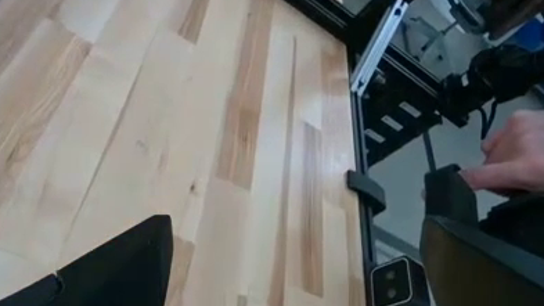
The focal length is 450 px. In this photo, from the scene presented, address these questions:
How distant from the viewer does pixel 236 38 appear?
0.545m

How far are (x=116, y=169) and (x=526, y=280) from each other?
0.316 m

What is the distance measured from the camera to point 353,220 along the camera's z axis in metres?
0.491

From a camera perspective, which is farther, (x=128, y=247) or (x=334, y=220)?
(x=334, y=220)

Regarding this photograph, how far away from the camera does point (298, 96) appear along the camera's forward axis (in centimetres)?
55.9

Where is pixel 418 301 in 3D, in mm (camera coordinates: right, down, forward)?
(128, 129, 391)

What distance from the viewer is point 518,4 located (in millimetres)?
2859

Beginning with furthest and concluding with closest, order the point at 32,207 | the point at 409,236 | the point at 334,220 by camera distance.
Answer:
the point at 409,236 > the point at 334,220 > the point at 32,207

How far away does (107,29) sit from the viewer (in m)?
0.417

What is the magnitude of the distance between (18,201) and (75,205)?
1.42 inches

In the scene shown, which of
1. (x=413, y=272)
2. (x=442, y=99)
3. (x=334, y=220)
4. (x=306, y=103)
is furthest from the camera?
(x=442, y=99)

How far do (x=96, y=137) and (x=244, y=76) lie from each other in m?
0.210

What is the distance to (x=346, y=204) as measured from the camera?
19.67 inches

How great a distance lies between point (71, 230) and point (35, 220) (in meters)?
0.023

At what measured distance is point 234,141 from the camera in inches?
17.42

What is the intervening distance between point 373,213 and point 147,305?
0.471 meters

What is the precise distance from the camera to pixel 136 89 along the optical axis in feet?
1.313

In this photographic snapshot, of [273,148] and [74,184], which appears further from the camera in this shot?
[273,148]

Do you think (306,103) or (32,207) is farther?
(306,103)

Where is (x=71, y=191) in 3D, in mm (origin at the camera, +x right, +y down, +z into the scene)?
(-141, 27, 311)

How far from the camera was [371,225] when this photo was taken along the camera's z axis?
0.505 m

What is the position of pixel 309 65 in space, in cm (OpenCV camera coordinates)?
(5.1, -11.9, 61.7)

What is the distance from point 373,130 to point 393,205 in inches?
58.12
